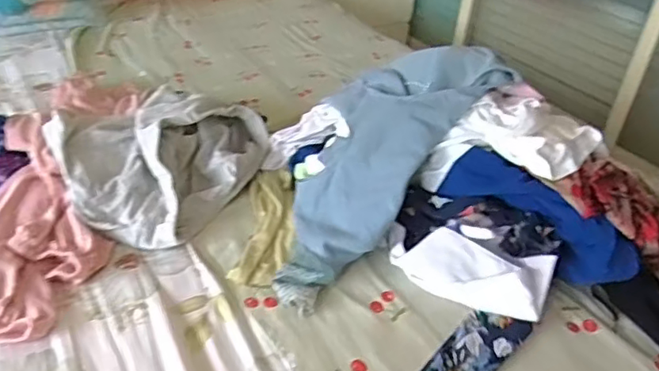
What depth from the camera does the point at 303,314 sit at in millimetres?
763

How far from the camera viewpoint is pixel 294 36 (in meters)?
1.659

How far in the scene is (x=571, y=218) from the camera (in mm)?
795

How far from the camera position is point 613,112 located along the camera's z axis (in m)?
1.897

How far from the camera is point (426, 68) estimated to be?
0.969 m

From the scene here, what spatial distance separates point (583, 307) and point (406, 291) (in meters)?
0.245

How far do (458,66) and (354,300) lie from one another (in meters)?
0.413

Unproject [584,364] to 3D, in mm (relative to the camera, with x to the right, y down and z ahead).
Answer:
(319, 224, 748)

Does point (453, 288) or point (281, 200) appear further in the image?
point (281, 200)

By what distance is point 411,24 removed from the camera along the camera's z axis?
8.389ft

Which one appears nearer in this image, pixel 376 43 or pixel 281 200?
pixel 281 200

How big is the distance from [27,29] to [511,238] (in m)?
1.266

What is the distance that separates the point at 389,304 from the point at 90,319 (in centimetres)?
37.8

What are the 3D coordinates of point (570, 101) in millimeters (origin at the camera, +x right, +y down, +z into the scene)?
(854, -296, 2116)

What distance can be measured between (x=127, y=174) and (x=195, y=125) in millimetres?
143

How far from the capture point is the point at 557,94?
217.8cm

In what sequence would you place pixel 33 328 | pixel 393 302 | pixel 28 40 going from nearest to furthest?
1. pixel 33 328
2. pixel 393 302
3. pixel 28 40

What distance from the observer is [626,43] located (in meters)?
1.835

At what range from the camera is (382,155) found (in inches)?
33.99

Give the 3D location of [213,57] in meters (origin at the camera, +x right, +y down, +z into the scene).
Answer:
(-0.286, -0.316, 1.475)

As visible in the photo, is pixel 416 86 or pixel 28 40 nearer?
pixel 416 86

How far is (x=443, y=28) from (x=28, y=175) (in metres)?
1.894

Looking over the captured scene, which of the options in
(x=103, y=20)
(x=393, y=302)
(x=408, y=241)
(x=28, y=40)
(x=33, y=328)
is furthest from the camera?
(x=103, y=20)
